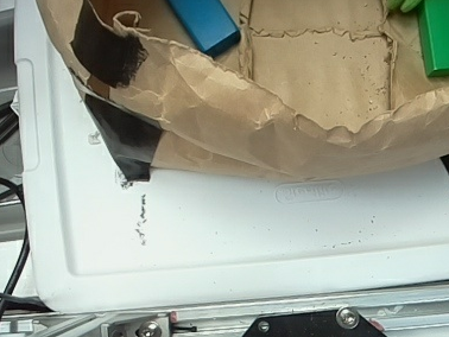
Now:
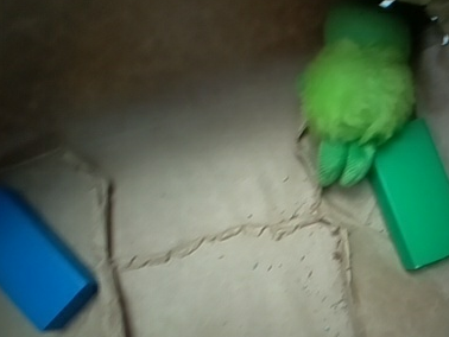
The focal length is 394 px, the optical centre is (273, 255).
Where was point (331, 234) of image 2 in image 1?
[387, 45]
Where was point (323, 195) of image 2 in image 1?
[387, 18]
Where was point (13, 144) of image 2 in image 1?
out of view
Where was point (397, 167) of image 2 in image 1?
[437, 7]
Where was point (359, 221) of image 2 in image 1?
[405, 42]
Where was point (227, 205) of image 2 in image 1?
[326, 12]
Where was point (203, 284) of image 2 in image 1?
[301, 55]
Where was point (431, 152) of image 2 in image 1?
out of view
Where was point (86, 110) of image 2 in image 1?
out of view
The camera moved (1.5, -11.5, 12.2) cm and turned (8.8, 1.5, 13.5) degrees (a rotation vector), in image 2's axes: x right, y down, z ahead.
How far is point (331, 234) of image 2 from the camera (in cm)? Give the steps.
In image 1: (387, 45)
Lens distortion: too large to triangulate
Estimated depth ≈ 18.5 cm
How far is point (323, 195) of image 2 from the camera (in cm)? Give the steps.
In image 1: (387, 18)
Lens distortion: too large to triangulate
Estimated depth ≈ 18.4 cm
